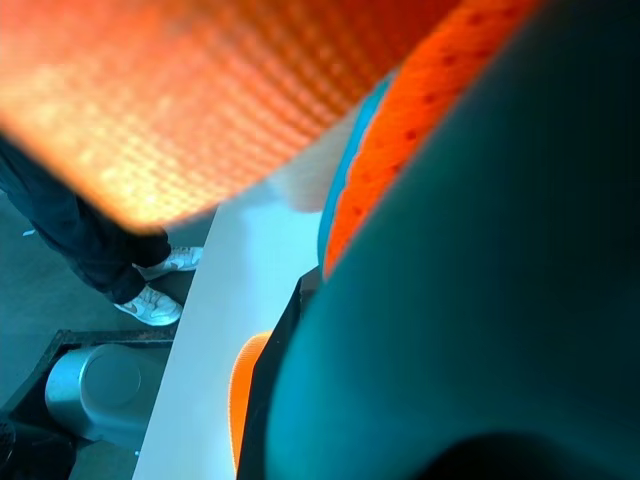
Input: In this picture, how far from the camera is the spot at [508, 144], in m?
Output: about 0.07 metres
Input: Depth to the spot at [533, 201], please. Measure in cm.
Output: about 7 centimetres
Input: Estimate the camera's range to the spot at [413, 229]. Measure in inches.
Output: about 3 inches
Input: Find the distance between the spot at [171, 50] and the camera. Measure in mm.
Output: about 60 millimetres
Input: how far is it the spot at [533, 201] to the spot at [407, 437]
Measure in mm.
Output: about 45 millimetres
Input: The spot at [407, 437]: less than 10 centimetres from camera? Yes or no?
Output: yes
